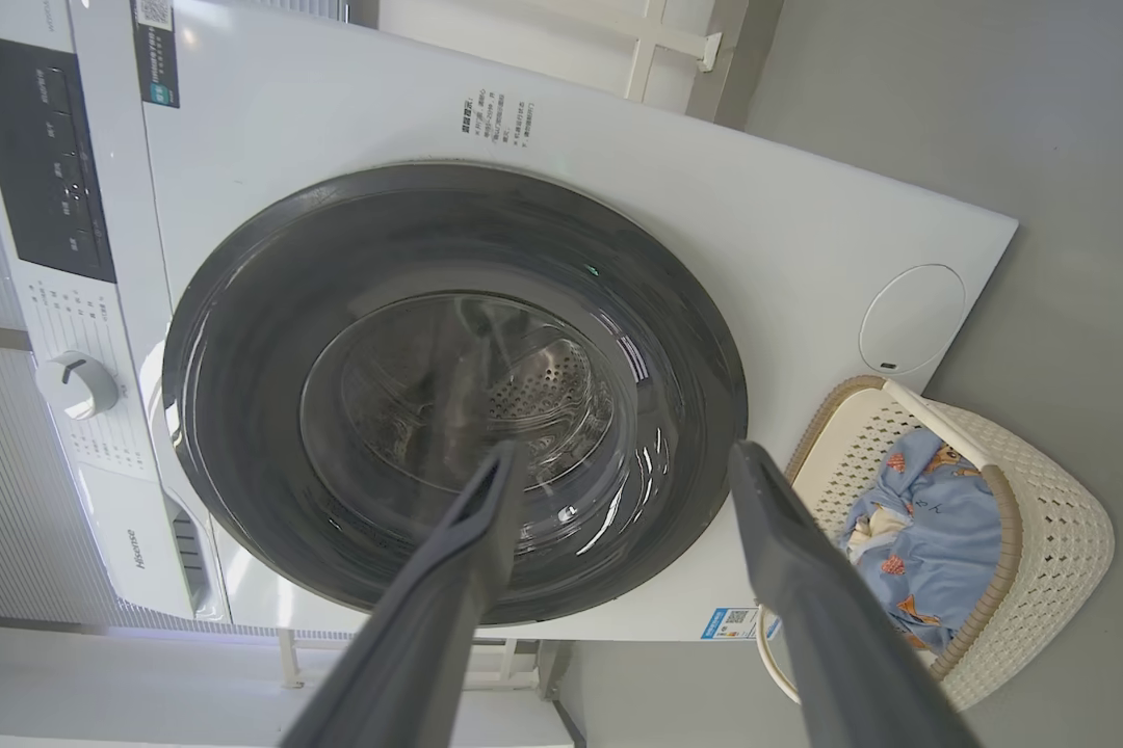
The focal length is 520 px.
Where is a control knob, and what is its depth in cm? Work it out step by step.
Location: (78, 383)
Edge pixels: (61, 353), (93, 417)
Size in pixels = √((93 - 61)² + (417 - 353)²) = 72 px
True size ≈ 5.1 cm
Depth = focal length × true size / size in pixels = 520 × 5.1 / 72 = 36.8 cm
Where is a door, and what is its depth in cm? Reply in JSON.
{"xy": [250, 313], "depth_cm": 34.9}
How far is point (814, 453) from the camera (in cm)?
51.3
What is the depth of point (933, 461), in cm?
46.6
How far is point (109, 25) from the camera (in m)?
0.288
